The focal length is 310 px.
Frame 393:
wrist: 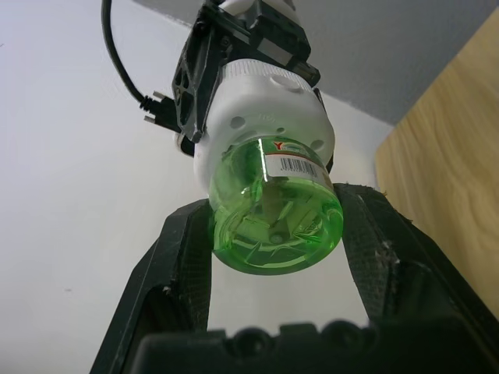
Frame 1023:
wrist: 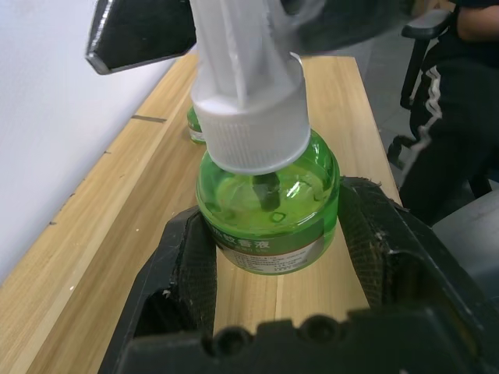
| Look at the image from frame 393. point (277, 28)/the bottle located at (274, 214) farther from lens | point (277, 28) |
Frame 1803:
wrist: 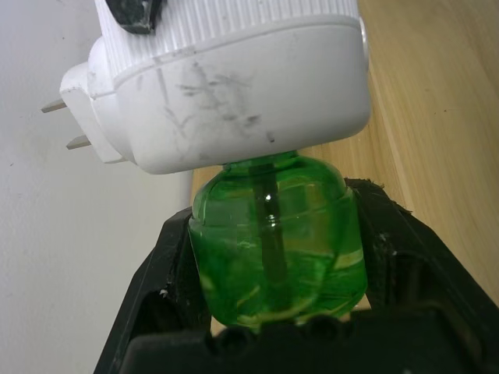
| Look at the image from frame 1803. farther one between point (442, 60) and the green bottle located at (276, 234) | point (442, 60) |
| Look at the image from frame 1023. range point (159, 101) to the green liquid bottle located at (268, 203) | 13.4 inches |
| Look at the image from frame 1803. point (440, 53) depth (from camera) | 9.5 inches |
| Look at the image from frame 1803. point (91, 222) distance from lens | 8.5 inches |
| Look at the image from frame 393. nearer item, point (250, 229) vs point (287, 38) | point (250, 229) |
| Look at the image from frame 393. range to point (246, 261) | 3.9 inches |
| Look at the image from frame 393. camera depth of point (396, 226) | 2.8 inches |
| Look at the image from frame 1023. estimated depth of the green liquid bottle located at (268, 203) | 3.0 inches |
